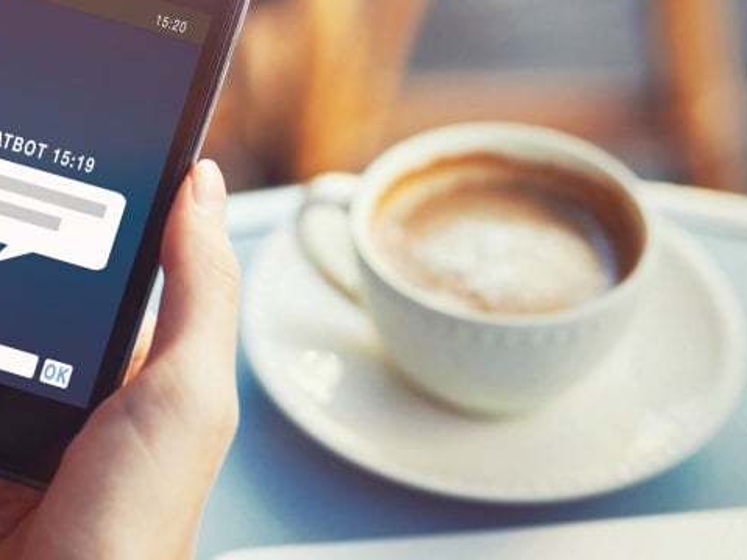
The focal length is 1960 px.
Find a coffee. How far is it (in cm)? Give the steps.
Position in the image: (507, 233)
Endpoints: (373, 223), (641, 242)
Apparent span = sqrt((641 - 373)^2 + (242 - 223)^2) = 269 px
True span ≈ 8.5 cm
Depth = focal length * true span / apparent span = 1960 * 8.5 / 269 = 61.9 cm
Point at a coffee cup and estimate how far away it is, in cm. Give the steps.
Position in the image: (488, 259)
Endpoints: (298, 225), (644, 284)
Apparent span = sqrt((644 - 298)^2 + (284 - 225)^2) = 351 px
True span ≈ 11.0 cm
Depth = focal length * true span / apparent span = 1960 * 11.0 / 351 = 61.4 cm
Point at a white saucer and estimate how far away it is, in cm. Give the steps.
Position in the image: (518, 450)
Endpoints: (256, 375), (738, 393)
Apparent span = sqrt((738 - 256)^2 + (393 - 375)^2) = 482 px
True span ≈ 14.9 cm
Depth = focal length * true span / apparent span = 1960 * 14.9 / 482 = 60.6 cm
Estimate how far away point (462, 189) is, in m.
0.63
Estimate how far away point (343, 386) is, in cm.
61.5
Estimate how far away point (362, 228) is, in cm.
60.7
